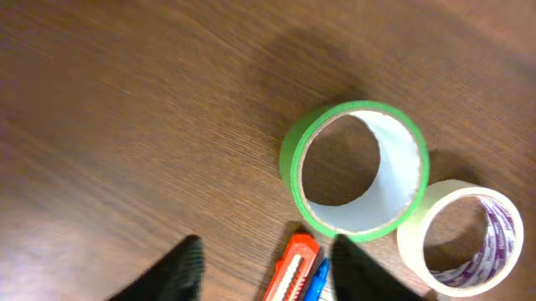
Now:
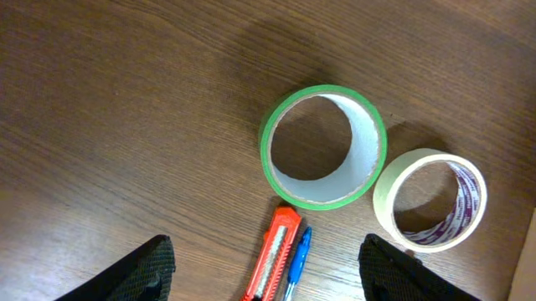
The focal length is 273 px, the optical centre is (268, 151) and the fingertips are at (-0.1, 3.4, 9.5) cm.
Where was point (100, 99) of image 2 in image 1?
[108, 97]
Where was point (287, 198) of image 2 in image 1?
[316, 225]
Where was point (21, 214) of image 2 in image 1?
out of view
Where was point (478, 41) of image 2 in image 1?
[516, 71]
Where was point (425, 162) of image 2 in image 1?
[460, 195]
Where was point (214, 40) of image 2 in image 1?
[243, 45]
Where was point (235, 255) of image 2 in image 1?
[241, 285]
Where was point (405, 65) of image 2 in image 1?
[441, 90]
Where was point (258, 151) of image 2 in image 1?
[279, 169]
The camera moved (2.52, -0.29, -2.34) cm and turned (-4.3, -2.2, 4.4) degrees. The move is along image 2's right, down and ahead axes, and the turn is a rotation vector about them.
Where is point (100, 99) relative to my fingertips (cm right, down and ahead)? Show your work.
In image 1: (108, 97)
Lens distortion: small
With the camera's turn undone = (108, 97) rotated by (4.3, 2.2, -4.4) degrees = (115, 89)
Shift in x = 115 - 100 = 15 px
Pixels from centre = 115 - 268 = -153 px
Depth = (focal length * move right - pixels from centre * move ahead) / shift = (273 * 2.52 - (-153) * (-2.34)) / 15 = (687.96 - 358.02) / 15 = 329.94 / 15 = 22.0 cm
Right of the camera ~ -13.7 cm
Down from the camera ~ -4.2 cm
From the fingertips = (right, down, depth) - fingertips = (-13.7, -4.2, 22.0) - (-0.1, 3.4, 9.5) = (-13.6, -7.6, 12.5) cm
Between the fingers? no
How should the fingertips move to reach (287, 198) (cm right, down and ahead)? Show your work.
In image 1: (316, 225)
Lens distortion: small
With the camera's turn undone = (316, 225) rotated by (4.3, 2.2, -4.4) degrees = (331, 200)
Shift in x = 331 - 287 = 44 px
Pixels from centre = 331 - 268 = 63 px
Depth = (focal length * move right - pixels from centre * move ahead) / shift = (273 * 2.52 - 63 * (-2.34)) / 44 = (687.96 - (-147.42)) / 44 = 835.38 / 44 = 19.0 cm
Right of the camera = (x - centre x) * depth / focal length = (287 - 268) * 19.0 / 273 = 1.3 cm
Down from the camera = (y - centre y) * depth / focal length = (198 - 151) * 19.0 / 273 = 3.3 cm
From the fingertips = (right, down, depth) - fingertips = (1.3, 3.3, 19.0) - (-0.1, 3.4, 9.5) = (1.4, -0.1, 9.5) cm
Between the fingers? no
